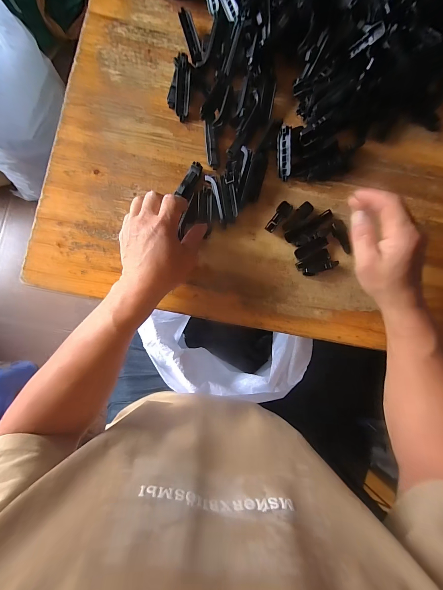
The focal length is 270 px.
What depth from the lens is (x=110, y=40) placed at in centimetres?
39.3

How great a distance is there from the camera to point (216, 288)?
0.38 metres

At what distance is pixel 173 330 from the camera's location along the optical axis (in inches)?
20.65

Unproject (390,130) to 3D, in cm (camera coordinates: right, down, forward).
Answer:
(26.5, -25.8, 42.2)

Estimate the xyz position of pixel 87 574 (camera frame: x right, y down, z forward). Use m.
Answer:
(-0.082, 0.171, 0.164)

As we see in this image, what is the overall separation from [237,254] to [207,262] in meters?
0.04

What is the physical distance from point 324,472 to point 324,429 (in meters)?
0.29

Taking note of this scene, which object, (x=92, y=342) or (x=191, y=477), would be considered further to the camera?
(x=92, y=342)

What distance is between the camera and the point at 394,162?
0.42 m

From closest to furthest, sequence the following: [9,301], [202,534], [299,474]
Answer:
[202,534] → [299,474] → [9,301]

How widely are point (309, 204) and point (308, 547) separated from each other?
1.238 feet

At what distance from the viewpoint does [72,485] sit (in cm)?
23.1

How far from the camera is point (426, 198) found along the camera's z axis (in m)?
0.42

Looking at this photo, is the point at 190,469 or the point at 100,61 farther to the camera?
the point at 100,61

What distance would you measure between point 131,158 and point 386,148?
0.39 meters

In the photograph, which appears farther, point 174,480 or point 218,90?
point 218,90

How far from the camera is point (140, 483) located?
9.12 inches

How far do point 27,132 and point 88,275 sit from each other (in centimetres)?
71.9

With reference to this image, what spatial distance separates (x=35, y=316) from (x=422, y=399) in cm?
132.5

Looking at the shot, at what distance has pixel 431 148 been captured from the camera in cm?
42.9

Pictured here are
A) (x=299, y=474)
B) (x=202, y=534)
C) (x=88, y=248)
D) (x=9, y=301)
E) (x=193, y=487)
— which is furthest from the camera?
(x=9, y=301)

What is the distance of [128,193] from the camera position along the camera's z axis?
0.38 meters

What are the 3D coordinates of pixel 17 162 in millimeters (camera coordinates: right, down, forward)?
(-629, -409, 829)
